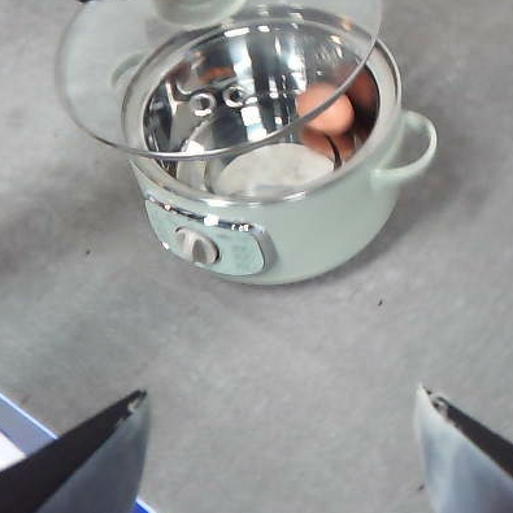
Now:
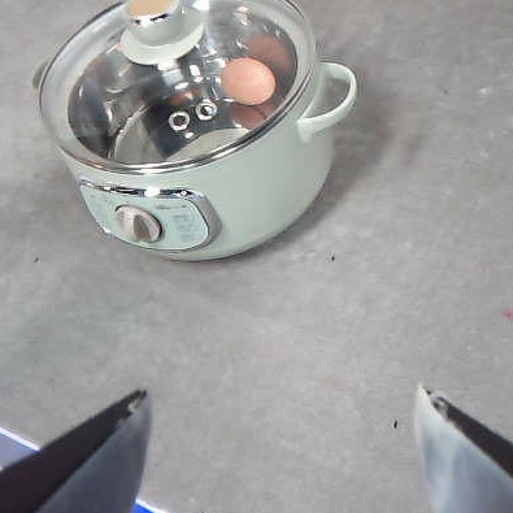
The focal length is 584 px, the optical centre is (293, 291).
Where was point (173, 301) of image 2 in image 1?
[216, 320]
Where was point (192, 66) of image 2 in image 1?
[270, 82]
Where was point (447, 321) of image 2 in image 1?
[486, 390]
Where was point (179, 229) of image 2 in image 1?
[236, 257]
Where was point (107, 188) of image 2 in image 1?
[168, 207]
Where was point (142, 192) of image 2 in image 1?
[203, 218]
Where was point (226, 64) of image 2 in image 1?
[306, 87]
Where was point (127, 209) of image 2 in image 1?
[188, 232]
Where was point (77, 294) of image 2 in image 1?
[123, 294]
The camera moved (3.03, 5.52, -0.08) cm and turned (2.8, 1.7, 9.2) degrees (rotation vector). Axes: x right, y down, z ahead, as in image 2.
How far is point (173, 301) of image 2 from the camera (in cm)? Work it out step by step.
Match in image 1: (216, 320)
Lens distortion: small
With the camera's turn undone = (216, 320) rotated by (-2.8, -1.7, -9.2) degrees = (206, 362)
Parallax in y = 362 - 301 = 61 px
Pixels from centre = 362 - 291 = 71 px
Depth = (focal length · move down - pixels from centre · move ahead) / parallax = (584 · 5.52 - 71 · (-0.08)) / 61 = (3223.68 - (-5.68)) / 61 = 3229.36 / 61 = 52.9 cm
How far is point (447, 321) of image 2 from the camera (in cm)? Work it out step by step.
Match in image 1: (486, 390)
Lens distortion: small
With the camera's turn undone = (486, 390) rotated by (-2.8, -1.7, -9.2) degrees = (484, 388)
Parallax in y = 388 - 321 = 67 px
Pixels from centre = 388 - 291 = 97 px
Depth = (focal length · move down - pixels from centre · move ahead) / parallax = (584 · 5.52 - 97 · (-0.08)) / 67 = (3223.68 - (-7.76)) / 67 = 3231.44 / 67 = 48.2 cm
